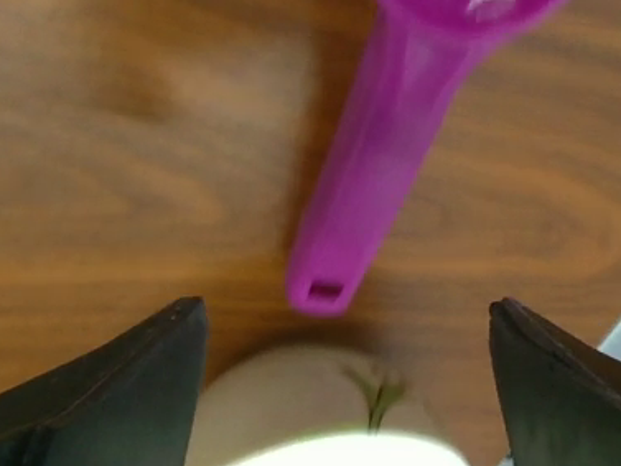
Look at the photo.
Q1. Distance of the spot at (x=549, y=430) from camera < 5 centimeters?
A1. no

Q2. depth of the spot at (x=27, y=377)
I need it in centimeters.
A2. 24.4

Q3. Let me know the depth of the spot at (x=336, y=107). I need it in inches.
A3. 7.7

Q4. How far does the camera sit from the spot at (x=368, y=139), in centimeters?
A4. 16.9

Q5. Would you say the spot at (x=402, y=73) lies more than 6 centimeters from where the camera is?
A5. yes

